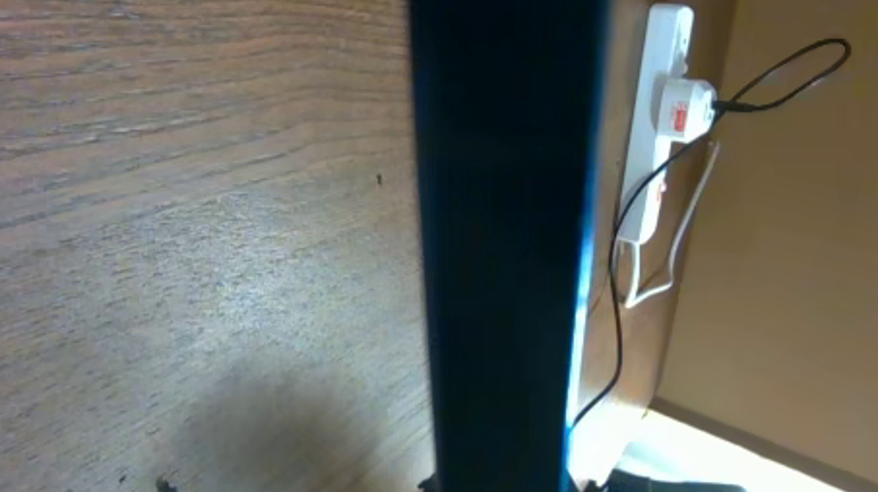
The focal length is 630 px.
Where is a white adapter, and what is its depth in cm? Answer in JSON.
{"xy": [673, 109], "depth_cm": 51.5}
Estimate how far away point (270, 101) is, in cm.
19.8
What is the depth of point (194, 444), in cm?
20.4
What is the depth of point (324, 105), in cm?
22.0
